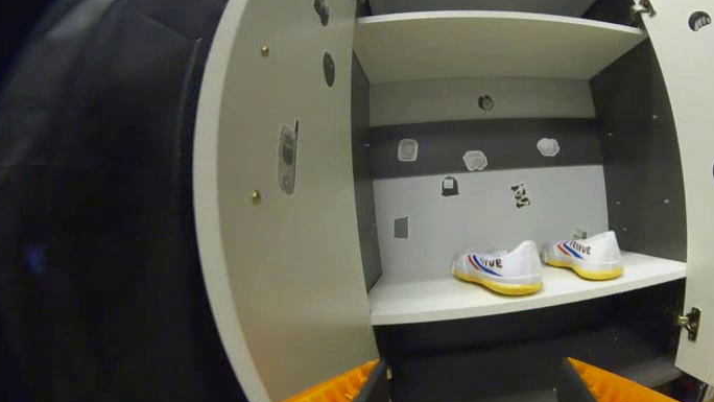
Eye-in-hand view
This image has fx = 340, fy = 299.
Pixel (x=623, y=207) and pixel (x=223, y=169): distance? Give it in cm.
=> 62.5
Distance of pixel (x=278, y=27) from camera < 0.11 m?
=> no
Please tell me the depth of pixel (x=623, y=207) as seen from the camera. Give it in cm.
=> 46.2
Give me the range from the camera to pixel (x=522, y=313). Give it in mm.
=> 529
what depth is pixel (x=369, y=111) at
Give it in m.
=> 0.639
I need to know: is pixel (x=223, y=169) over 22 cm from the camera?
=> no
